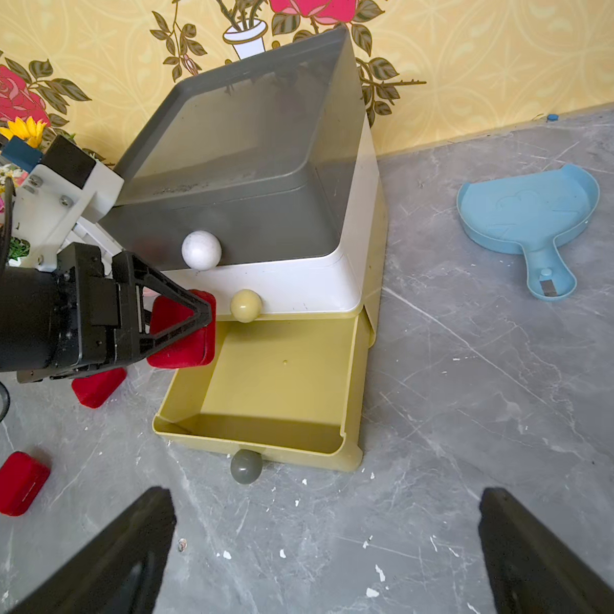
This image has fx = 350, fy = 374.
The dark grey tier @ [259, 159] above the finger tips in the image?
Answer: yes
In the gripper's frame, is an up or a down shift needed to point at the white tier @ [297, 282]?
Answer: down
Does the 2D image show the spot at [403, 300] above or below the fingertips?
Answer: above
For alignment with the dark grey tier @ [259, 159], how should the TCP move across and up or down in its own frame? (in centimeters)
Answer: 4.4 left, then 6.7 up
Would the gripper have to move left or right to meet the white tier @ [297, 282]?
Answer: left
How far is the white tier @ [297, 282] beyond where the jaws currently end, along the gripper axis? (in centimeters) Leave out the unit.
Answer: 21.2
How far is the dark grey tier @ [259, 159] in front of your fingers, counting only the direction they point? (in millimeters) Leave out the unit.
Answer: 204
